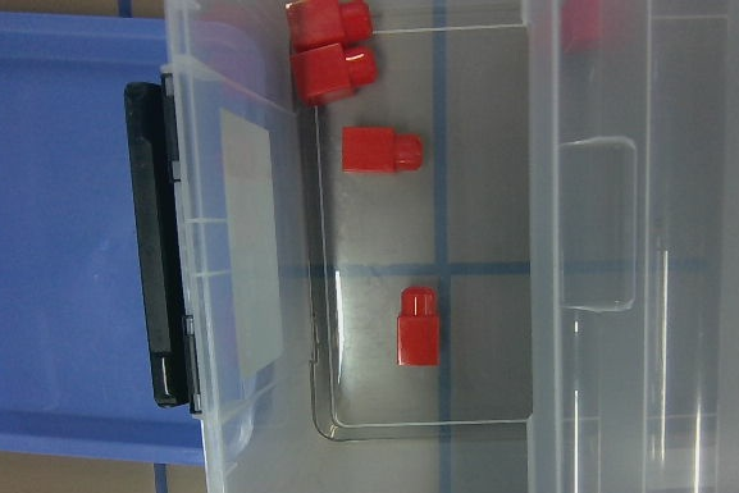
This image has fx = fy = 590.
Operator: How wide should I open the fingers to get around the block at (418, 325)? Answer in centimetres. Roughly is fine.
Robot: The block at (418, 325): about 3 centimetres.
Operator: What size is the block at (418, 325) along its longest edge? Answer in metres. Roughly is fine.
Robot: 0.06 metres, roughly.
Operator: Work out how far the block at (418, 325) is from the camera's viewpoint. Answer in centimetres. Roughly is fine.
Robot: The camera is 43 centimetres from the block at (418, 325).
